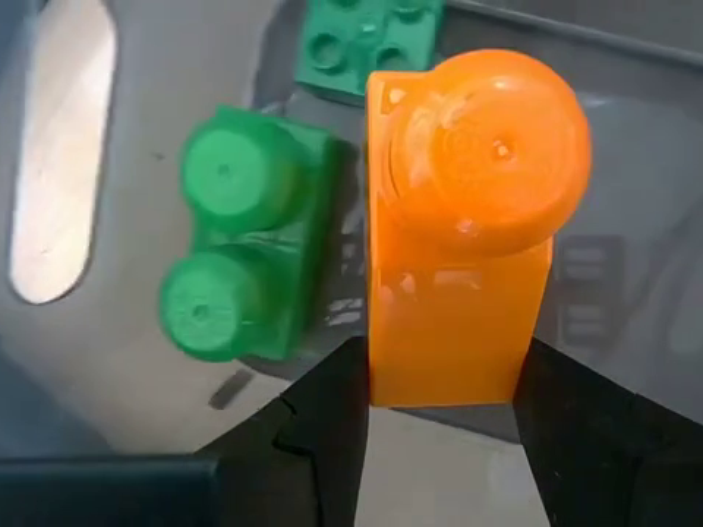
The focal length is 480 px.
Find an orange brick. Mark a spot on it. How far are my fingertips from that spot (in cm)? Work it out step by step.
Where the fingertips would meet: at (435, 351), depth ≈ 11.0 cm
Orange brick: at (465, 220), depth ≈ 6.3 cm
Ahead = object depth - fingertip depth = 6.3 - 11.0 = -4.7 cm
Right of the fingertips ≈ 0.0 cm
Down from the fingertips ≈ -2.5 cm
Straight-line distance = √(ahead² + right² + down²) = √((-4.7)² + 0.0² + (-2.5)²) = 5.3 cm
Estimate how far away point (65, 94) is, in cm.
14.3
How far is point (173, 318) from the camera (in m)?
0.11
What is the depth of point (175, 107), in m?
0.14
